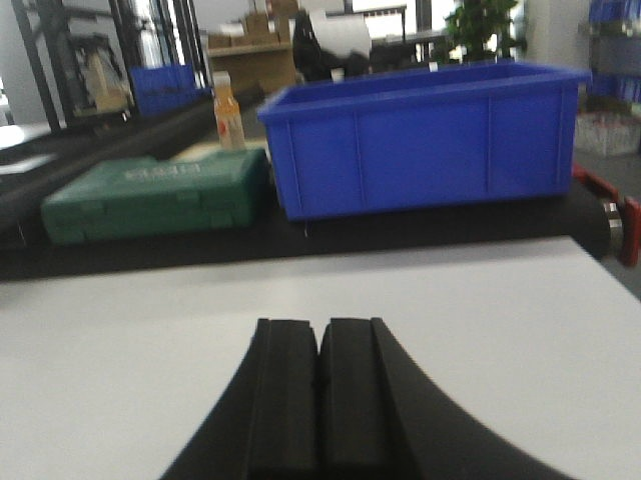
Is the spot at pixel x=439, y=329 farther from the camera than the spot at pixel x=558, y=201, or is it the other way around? The spot at pixel x=558, y=201.
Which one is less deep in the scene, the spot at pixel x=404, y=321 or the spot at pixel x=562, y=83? The spot at pixel x=404, y=321.
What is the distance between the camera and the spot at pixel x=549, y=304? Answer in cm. 56.2 centimeters.
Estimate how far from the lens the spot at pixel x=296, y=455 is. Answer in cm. 7.6 centimeters.
